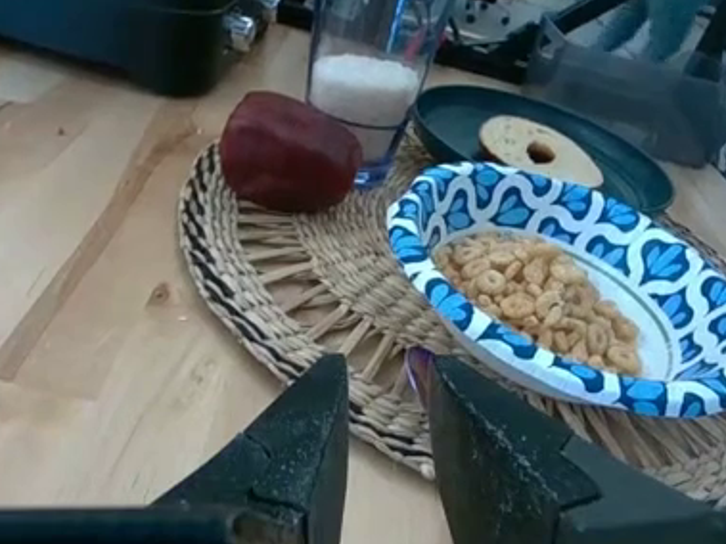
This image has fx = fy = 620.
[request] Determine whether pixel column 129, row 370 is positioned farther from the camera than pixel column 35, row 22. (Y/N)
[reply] N.
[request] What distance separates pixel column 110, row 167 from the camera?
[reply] Pixel column 110, row 167 has a depth from the camera of 35.1 cm.
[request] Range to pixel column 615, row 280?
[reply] Along the camera's viewing axis, pixel column 615, row 280 is 35.1 cm out.
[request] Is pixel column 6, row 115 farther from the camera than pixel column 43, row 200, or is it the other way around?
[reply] Checking pixel column 6, row 115 against pixel column 43, row 200, the farther from the camera turns out to be pixel column 6, row 115.
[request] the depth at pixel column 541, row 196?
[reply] The estimated depth of pixel column 541, row 196 from the camera is 36.0 cm.
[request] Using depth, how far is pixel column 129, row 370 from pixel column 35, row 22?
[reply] The actual distance between pixel column 129, row 370 and pixel column 35, row 22 is close to 31.7 cm.
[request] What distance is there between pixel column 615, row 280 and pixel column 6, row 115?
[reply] Pixel column 615, row 280 and pixel column 6, row 115 sit about 37.4 cm from each other.
